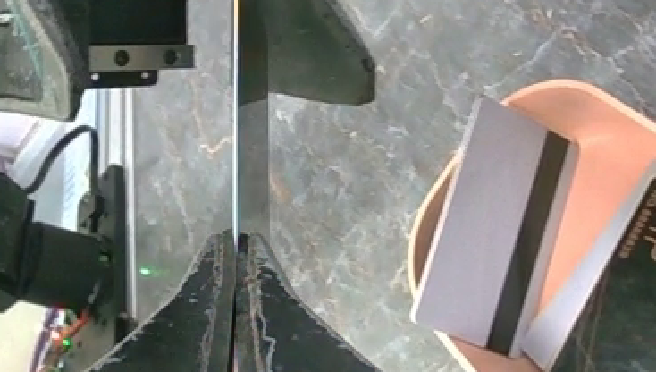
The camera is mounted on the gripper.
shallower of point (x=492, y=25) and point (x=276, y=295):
Point (x=276, y=295).
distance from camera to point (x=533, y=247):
301mm.
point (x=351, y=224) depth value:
409mm.
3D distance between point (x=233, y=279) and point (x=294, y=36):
146mm.
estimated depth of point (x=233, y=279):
115mm.
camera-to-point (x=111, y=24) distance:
267mm.
